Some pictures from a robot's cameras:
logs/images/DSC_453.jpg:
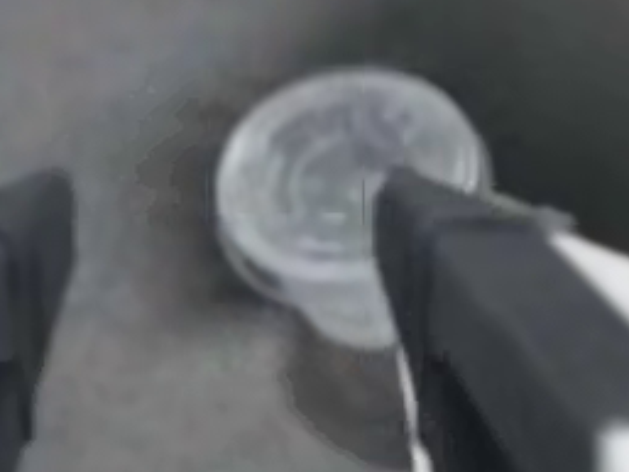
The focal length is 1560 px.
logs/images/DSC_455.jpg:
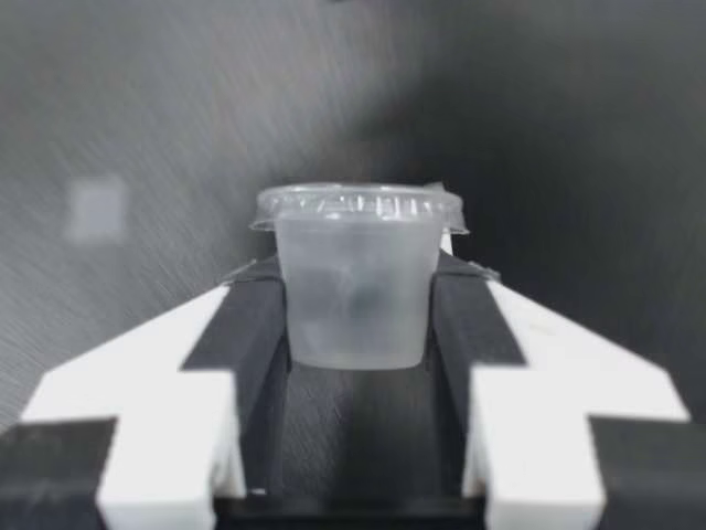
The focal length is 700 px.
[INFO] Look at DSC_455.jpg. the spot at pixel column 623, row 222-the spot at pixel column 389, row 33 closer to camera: the spot at pixel column 623, row 222
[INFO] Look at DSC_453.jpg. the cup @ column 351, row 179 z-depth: 26.1 centimeters
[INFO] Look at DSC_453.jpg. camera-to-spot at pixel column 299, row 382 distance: 27.5 centimeters
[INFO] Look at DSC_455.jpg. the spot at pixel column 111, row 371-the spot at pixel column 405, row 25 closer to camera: the spot at pixel column 111, row 371
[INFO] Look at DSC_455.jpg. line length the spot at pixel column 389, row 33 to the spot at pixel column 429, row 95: 2.7 centimeters
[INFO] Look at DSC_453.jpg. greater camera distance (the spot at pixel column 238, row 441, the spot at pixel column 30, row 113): the spot at pixel column 30, row 113
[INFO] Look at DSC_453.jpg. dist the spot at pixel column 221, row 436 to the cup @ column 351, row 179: 5.0 centimeters
